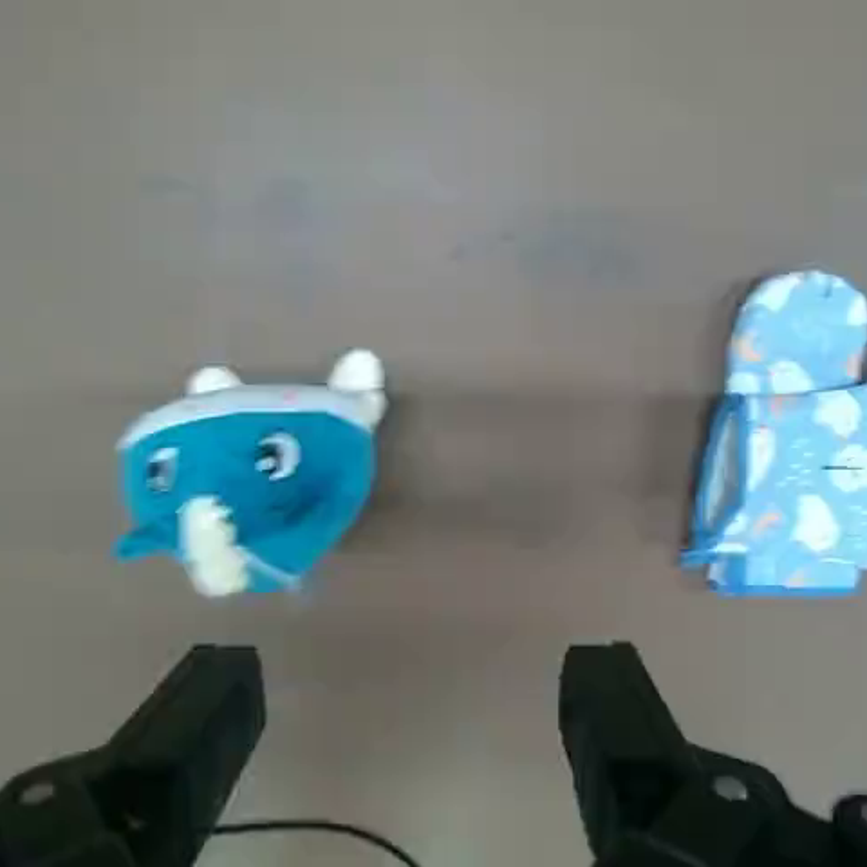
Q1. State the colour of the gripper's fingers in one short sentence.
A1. The gripper's fingers are black.

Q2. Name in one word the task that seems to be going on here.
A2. Grasping

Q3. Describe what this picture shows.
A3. A black two-fingered gripper is above a plain grey-brown surface holding a soft item with a cartoon animal face and a patterned fabric item.

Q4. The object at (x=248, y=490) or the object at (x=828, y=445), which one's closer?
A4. the object at (x=248, y=490)

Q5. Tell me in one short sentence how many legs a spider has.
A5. A spider has eight legs.

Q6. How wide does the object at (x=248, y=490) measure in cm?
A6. about 13.9 cm

